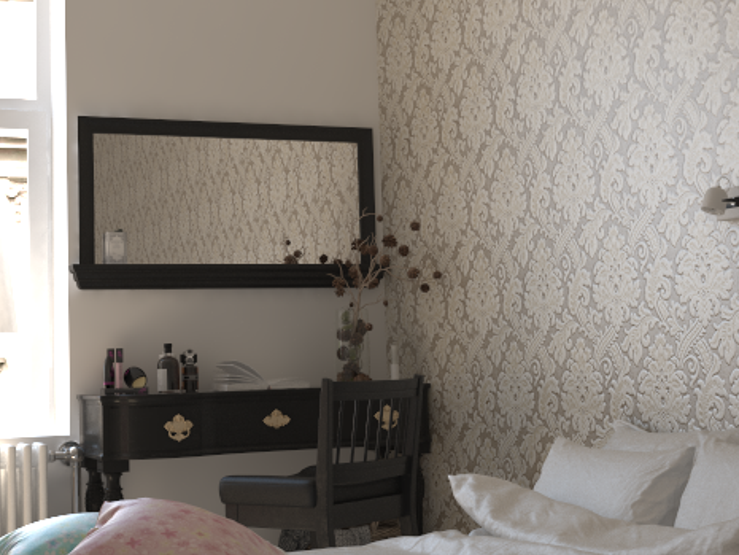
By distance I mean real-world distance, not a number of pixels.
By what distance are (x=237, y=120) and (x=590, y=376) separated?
5.59ft

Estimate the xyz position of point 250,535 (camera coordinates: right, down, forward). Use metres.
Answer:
(-0.20, 0.43, 2.38)

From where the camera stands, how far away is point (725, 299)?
3233 mm

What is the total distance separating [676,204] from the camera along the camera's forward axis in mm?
3405

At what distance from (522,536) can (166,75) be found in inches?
94.7

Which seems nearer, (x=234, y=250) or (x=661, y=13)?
(x=661, y=13)

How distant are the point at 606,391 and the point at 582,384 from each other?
0.38 ft

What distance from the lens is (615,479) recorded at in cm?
307

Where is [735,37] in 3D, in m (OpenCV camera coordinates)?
(0.84, -0.55, 3.19)

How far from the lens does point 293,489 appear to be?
151 inches

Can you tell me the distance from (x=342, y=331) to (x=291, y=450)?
1.58 feet

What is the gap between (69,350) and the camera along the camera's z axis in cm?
456

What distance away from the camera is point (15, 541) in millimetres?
2494

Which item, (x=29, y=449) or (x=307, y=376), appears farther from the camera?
(x=307, y=376)

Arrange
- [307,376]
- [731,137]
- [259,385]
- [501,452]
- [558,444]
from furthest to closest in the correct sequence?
[307,376] > [259,385] > [501,452] > [558,444] > [731,137]

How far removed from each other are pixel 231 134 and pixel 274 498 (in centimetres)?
146

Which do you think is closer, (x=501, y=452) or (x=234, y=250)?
(x=501, y=452)

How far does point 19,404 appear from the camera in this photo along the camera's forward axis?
186 inches

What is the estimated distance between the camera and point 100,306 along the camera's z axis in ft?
15.1

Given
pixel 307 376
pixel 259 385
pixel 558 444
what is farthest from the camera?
pixel 307 376

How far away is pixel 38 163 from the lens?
15.8 feet

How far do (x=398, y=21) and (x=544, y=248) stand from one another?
4.22ft

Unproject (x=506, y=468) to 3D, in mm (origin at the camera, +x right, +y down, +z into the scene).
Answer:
(408, 568, 4200)
